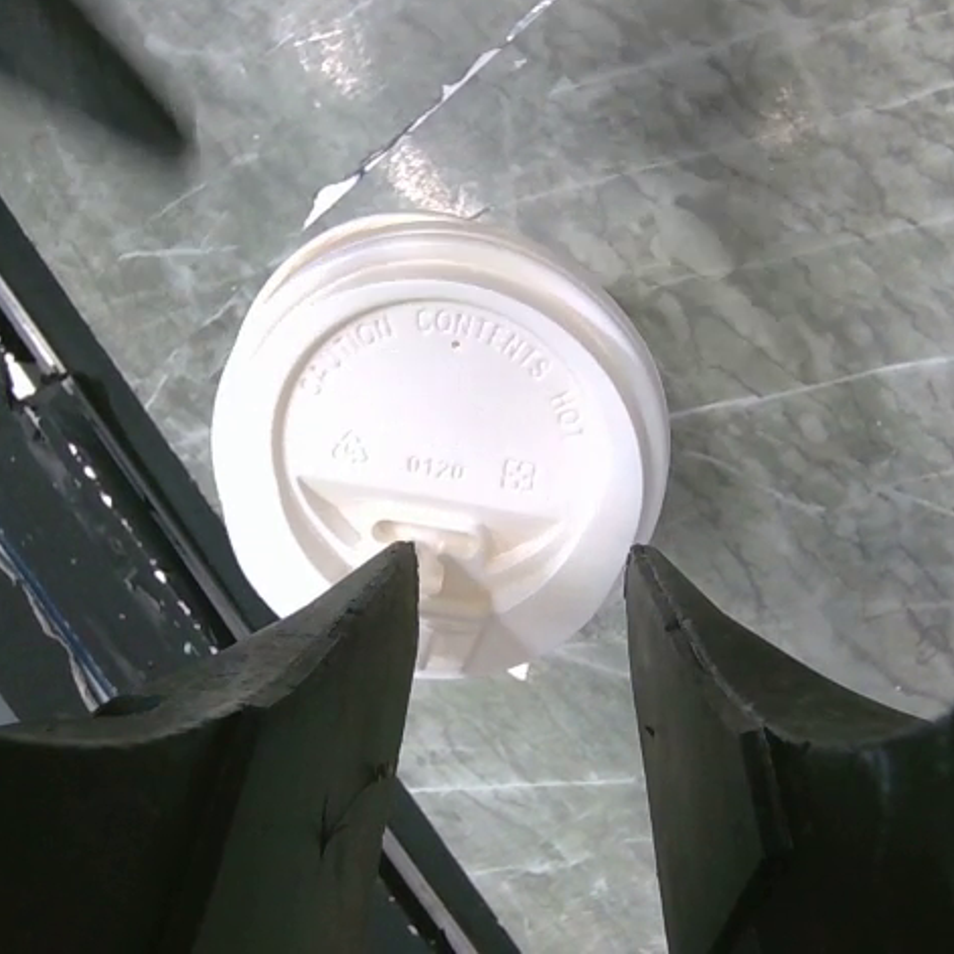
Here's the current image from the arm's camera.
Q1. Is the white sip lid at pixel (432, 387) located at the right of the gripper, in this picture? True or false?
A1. False.

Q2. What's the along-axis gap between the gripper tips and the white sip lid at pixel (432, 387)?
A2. 0.021 metres more.

